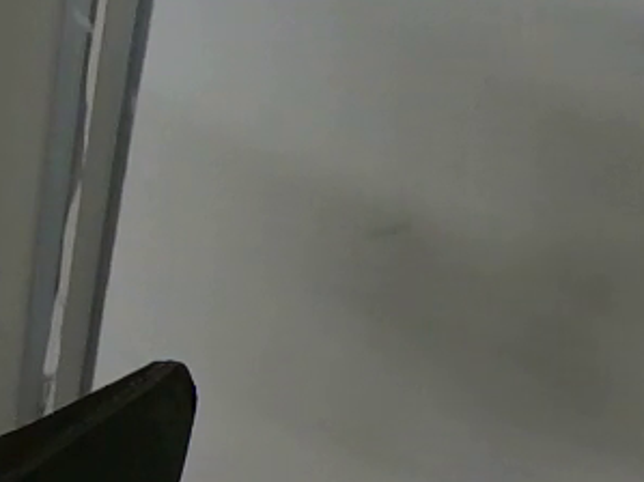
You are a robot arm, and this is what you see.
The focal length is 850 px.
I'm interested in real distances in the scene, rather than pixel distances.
Prompt: Determine the distance from the point at (x=513, y=366) to the point at (x=375, y=319).
Response: 45mm

Prompt: How far is it from the point at (x=403, y=386) over to the point at (x=511, y=267)?
Response: 56mm

Prompt: Checking: how far is the point at (x=511, y=267) from my camera right now?
Response: 233mm

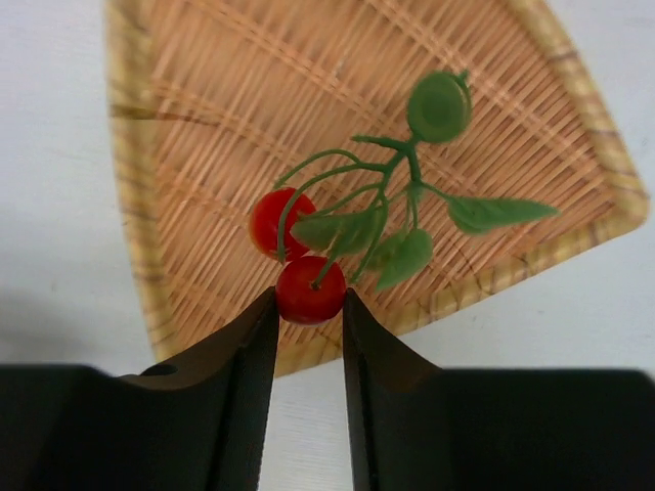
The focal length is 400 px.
Prompt: Determine the distance from the point at (x=471, y=362) to the point at (x=363, y=91).
Response: 176mm

Prompt: How far is it from the point at (x=15, y=306) over to the point at (x=610, y=337)?
Response: 374mm

Prompt: Checking: how far is the point at (x=130, y=125) from my camera right now?
Response: 167mm

